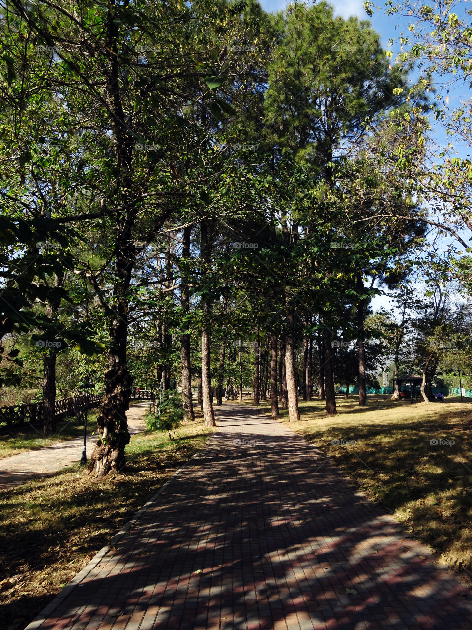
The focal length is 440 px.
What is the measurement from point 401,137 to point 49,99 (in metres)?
8.92

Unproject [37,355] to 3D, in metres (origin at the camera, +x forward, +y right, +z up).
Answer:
(8.57, -3.90, -0.80)

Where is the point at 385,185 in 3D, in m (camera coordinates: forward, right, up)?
(11.51, 3.93, 3.41)

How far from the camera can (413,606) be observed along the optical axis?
14.4ft

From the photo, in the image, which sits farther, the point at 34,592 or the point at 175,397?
the point at 175,397

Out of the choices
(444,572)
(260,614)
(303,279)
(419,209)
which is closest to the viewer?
(260,614)

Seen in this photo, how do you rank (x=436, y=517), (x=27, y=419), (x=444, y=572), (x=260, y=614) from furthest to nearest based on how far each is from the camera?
(x=27, y=419) → (x=436, y=517) → (x=444, y=572) → (x=260, y=614)

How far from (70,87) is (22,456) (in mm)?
12746

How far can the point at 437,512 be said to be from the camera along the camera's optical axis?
7.01 metres

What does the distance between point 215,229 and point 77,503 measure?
14150 mm

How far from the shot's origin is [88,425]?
86.4ft

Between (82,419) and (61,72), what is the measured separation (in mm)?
21315

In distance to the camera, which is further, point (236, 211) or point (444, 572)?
point (236, 211)

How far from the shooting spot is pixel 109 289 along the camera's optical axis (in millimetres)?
8664

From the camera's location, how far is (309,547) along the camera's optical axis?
5953 millimetres

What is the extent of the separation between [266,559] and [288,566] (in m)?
0.32

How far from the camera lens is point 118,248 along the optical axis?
9.84 m

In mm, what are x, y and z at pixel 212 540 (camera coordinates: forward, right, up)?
(6273, -335, -3228)

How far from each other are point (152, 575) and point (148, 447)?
1132cm

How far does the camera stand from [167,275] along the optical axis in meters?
10.7

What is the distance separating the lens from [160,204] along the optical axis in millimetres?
9586

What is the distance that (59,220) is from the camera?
4.71 m
